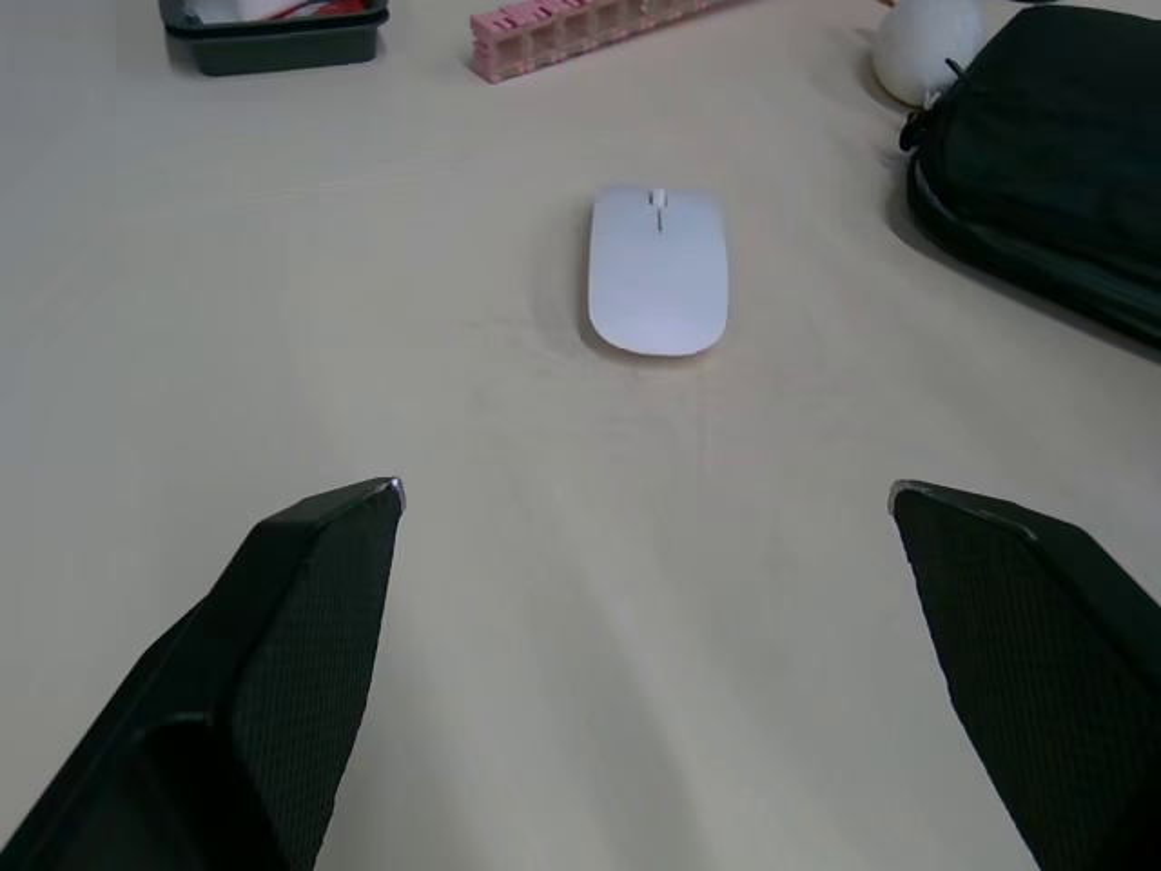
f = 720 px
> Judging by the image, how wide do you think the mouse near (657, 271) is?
6cm
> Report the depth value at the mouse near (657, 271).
29cm
